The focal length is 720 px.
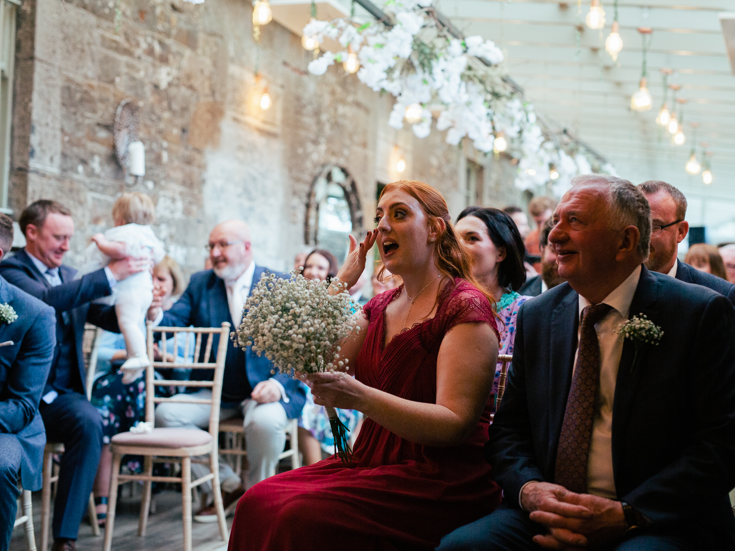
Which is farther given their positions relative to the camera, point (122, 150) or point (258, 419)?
point (122, 150)

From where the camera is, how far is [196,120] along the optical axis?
278 inches

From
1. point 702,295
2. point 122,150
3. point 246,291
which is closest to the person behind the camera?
point 702,295

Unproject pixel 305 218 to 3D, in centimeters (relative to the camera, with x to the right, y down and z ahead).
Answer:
(-76, -69, 890)

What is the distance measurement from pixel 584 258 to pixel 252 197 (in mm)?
6144

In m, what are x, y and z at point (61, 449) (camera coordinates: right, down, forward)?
(-1.67, 0.95, 3.99)

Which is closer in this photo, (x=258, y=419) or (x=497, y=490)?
(x=497, y=490)

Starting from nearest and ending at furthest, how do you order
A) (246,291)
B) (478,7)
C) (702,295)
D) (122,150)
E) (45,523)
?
1. (702,295)
2. (45,523)
3. (246,291)
4. (122,150)
5. (478,7)

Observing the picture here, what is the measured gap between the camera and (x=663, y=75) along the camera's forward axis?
10552 millimetres

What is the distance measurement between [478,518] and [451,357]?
519 millimetres

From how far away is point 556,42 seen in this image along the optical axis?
9.56 meters

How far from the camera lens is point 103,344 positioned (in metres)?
5.03

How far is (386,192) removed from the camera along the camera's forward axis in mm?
2542

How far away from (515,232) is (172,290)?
11.0 ft

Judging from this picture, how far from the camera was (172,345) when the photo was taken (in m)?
5.49

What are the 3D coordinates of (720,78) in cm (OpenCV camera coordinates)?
(530, -296, 1075)

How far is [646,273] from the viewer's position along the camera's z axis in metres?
2.21

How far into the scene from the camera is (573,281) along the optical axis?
2.20 meters

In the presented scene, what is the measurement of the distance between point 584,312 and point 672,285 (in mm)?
268

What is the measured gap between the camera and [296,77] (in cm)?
867

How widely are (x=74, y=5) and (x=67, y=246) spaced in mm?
2412

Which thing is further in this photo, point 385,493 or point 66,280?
point 66,280

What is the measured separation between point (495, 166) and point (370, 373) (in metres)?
13.3
